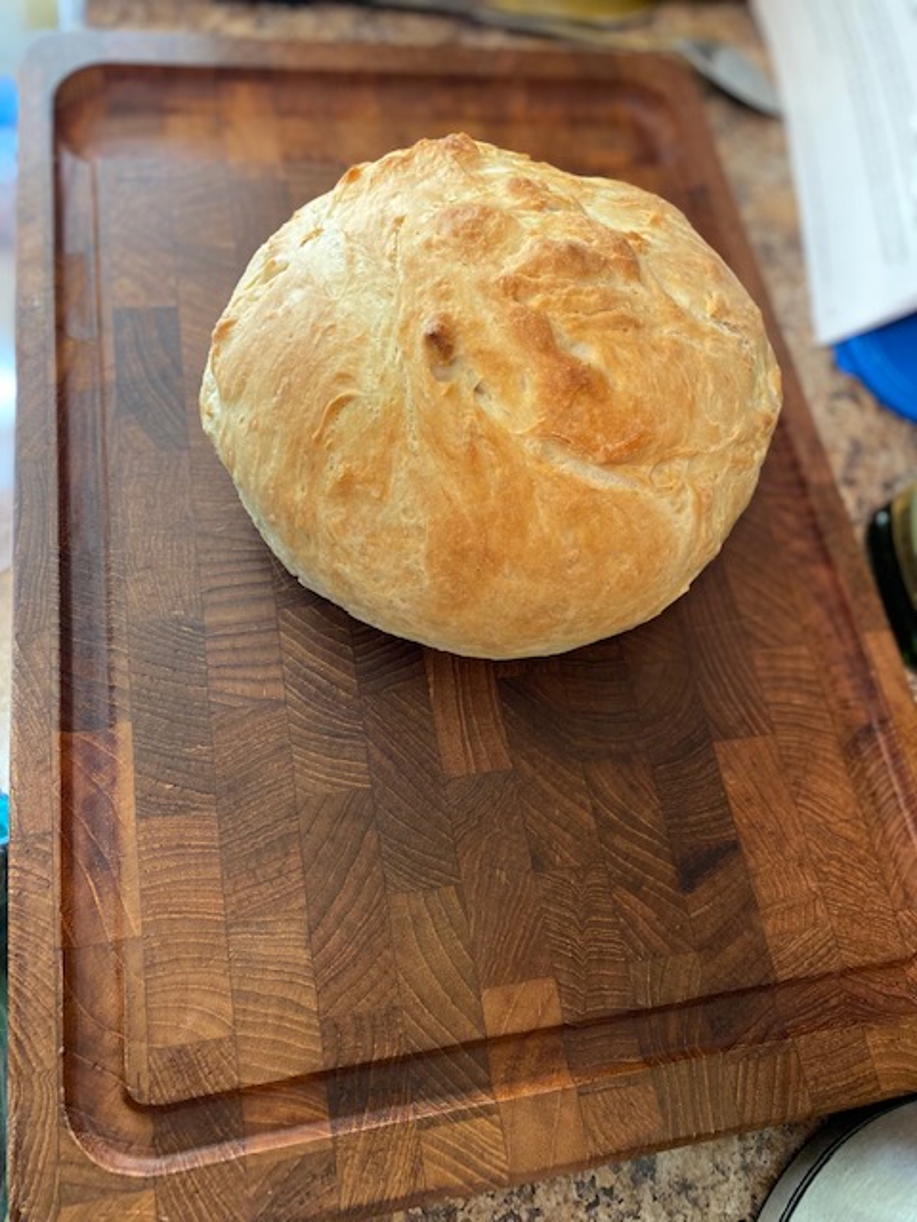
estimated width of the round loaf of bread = 20.5 cm
